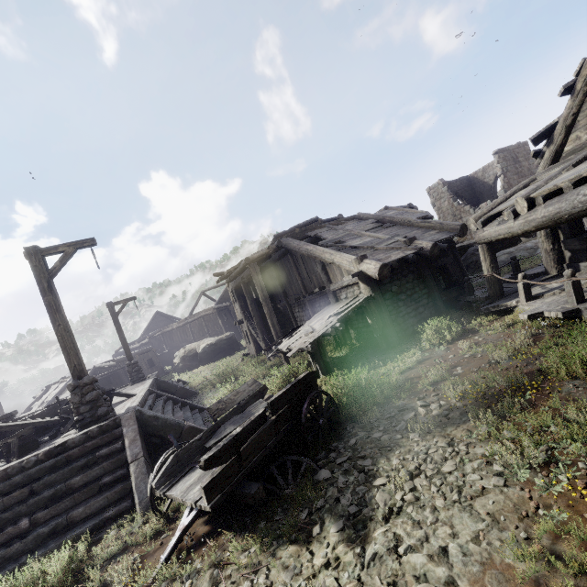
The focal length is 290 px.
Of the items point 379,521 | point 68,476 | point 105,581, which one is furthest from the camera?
point 68,476

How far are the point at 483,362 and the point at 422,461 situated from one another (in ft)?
10.6

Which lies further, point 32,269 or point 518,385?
point 32,269

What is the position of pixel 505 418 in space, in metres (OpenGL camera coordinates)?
(3.00, -1.77, -4.15)

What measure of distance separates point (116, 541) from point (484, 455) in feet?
19.0

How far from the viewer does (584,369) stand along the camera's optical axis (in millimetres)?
4477

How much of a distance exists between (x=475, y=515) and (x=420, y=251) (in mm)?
9140

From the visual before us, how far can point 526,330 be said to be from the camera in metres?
6.83

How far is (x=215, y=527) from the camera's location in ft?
14.0

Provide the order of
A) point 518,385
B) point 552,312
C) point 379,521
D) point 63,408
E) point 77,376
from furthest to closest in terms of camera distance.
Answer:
point 63,408 > point 77,376 > point 552,312 > point 518,385 > point 379,521

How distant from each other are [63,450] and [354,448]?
6.17 metres

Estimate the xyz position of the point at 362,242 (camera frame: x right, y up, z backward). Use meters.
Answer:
(2.93, 2.15, -12.41)

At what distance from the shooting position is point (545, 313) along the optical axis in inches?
261

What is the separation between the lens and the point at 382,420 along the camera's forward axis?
5387 millimetres

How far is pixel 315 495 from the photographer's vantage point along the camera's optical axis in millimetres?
4012

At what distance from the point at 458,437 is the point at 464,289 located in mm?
9206

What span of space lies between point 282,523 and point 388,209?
16.7 m

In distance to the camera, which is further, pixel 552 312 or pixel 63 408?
pixel 63 408

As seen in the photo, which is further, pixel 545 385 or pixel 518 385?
pixel 518 385

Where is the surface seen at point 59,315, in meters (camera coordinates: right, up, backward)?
(-5.90, -0.54, -7.39)

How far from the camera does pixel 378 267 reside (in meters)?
9.40

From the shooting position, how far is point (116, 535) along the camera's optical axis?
5051 millimetres

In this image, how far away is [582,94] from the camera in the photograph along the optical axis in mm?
7211
